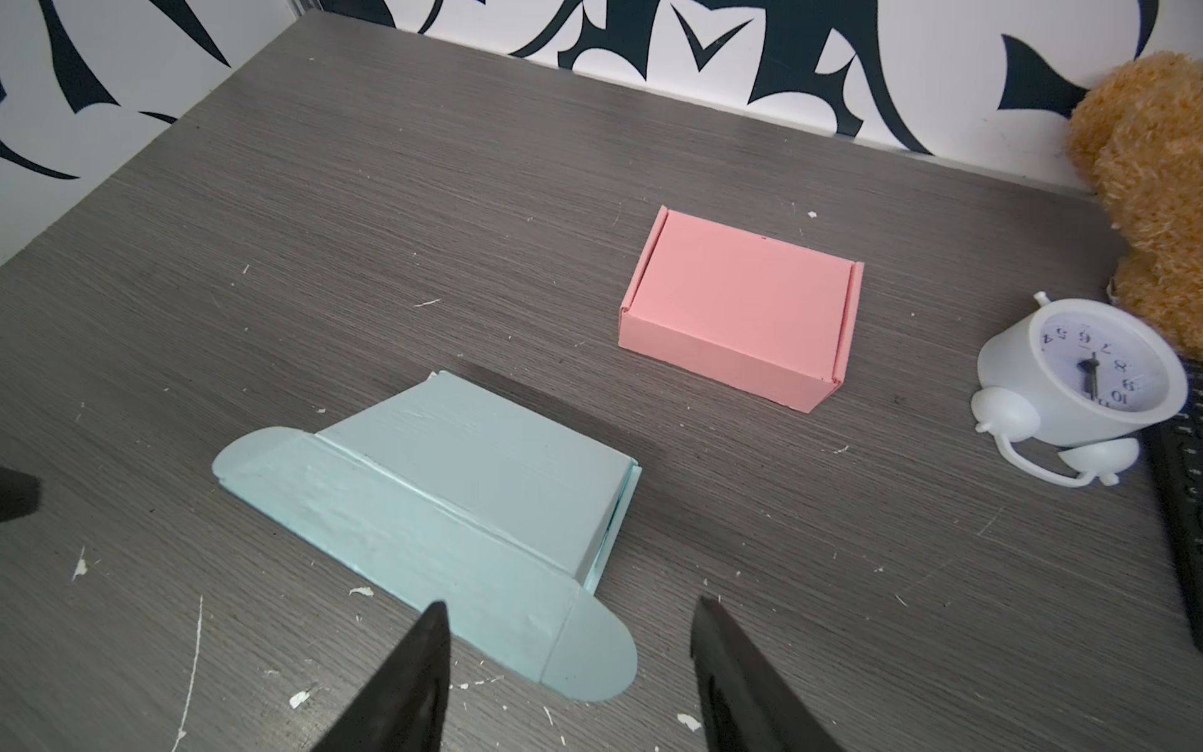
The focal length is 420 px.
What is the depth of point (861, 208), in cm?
39.3
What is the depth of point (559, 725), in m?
0.238
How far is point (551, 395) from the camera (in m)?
0.328
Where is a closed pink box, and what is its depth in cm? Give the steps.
Location: (735, 306)
Endpoints: (631, 280), (851, 343)
Apparent span = √((851 - 631)² + (343 - 280)²) = 229 px
Real span ≈ 15.3 cm
Distance = focal length · real span / apparent span = 420 · 15.3 / 229 = 28.1 cm
